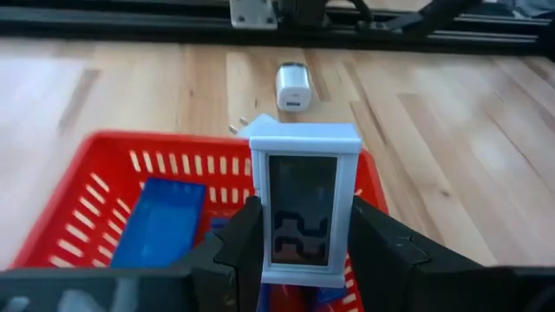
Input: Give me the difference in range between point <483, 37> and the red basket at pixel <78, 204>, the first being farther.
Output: 24.4 centimetres
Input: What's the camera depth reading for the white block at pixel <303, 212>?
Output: 9.9 centimetres
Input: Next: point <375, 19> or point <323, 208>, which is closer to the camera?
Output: point <323, 208>
